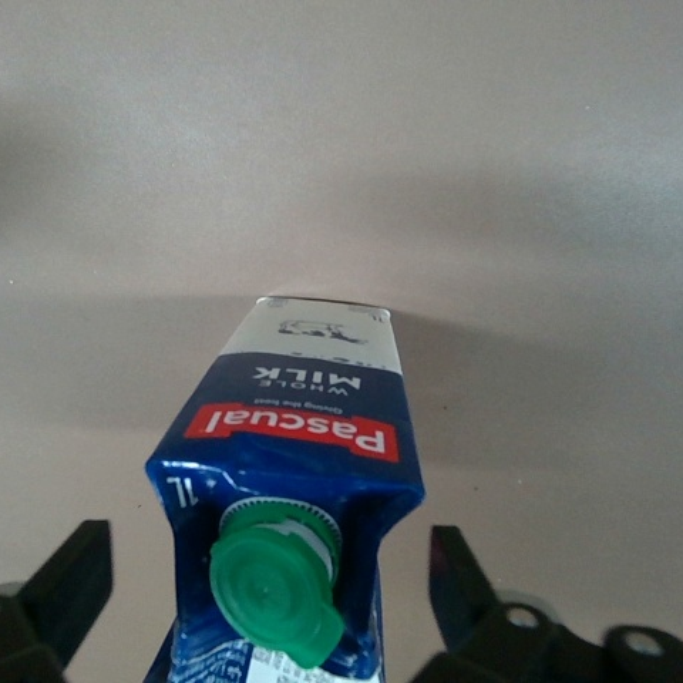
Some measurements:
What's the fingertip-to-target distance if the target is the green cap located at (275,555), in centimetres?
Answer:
5.0 cm
